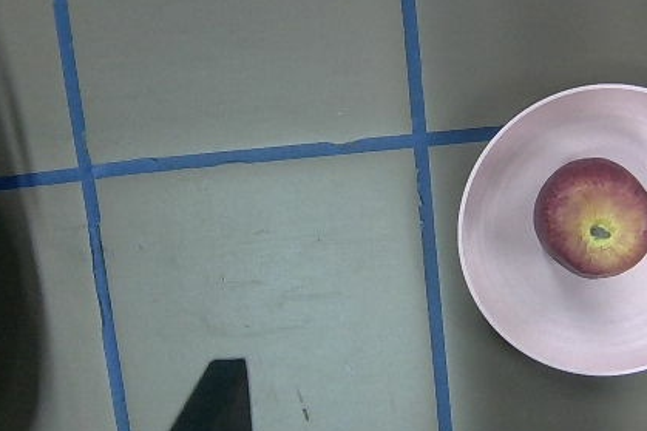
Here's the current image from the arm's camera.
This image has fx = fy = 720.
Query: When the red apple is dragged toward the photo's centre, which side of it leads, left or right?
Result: left
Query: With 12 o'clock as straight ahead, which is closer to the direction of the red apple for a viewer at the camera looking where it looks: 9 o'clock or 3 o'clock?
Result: 3 o'clock
